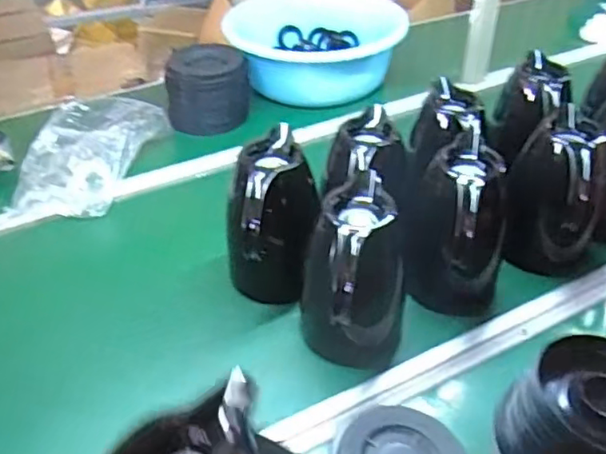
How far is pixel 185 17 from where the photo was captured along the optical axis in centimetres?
234.0

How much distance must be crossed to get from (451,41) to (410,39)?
89mm

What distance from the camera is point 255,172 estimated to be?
0.697 m

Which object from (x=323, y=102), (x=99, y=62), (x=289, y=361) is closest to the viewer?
(x=289, y=361)

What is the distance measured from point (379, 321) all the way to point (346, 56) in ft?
2.299

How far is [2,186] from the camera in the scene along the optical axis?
1.095 metres

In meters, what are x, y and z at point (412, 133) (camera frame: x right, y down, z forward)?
(0.162, -0.137, 0.901)

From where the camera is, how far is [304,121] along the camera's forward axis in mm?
1263

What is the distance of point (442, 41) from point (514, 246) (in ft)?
1.857

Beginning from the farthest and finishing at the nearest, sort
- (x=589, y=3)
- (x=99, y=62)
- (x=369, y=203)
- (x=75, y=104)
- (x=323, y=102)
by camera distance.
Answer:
(x=589, y=3)
(x=99, y=62)
(x=323, y=102)
(x=75, y=104)
(x=369, y=203)

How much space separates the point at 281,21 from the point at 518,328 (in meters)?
0.966

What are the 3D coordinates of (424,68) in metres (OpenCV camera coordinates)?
(0.258, -0.338, 1.302)

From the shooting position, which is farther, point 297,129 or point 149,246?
point 297,129

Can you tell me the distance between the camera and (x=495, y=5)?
122.8 centimetres

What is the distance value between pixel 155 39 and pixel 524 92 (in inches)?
72.68

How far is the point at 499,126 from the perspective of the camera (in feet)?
3.206

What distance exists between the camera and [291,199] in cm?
75.4

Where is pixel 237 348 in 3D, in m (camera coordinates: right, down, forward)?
(-0.084, 0.155, 0.776)

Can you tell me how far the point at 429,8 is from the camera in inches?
70.42

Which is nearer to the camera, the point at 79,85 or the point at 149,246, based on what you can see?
the point at 149,246

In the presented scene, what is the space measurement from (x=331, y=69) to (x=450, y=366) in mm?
721

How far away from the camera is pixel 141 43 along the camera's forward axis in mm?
2573

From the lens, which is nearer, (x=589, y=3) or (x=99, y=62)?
(x=99, y=62)
